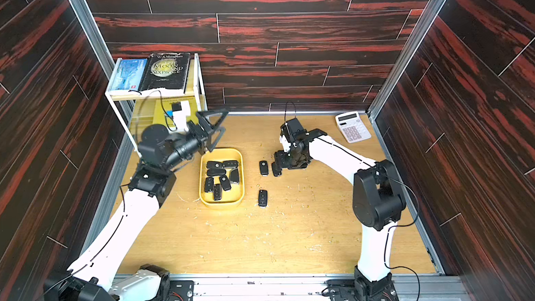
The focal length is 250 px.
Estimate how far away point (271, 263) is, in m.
0.815
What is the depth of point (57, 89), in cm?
76.2
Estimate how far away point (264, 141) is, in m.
1.112
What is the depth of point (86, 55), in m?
0.908
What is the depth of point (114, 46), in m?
0.982
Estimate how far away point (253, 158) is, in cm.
107.6
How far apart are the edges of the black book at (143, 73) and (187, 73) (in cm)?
15.3
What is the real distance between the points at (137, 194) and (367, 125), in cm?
105.5
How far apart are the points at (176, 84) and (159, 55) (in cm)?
19.4
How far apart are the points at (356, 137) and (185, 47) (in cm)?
82.8
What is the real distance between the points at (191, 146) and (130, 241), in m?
0.236
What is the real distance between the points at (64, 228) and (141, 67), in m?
0.585
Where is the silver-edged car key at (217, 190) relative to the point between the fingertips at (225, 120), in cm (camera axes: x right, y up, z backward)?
-4.9, -24.5, -28.5
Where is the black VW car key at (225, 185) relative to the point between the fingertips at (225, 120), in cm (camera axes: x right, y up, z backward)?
-1.8, -23.1, -30.5
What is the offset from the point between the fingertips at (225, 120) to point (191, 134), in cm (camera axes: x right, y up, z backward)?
-8.1, -3.8, 5.6
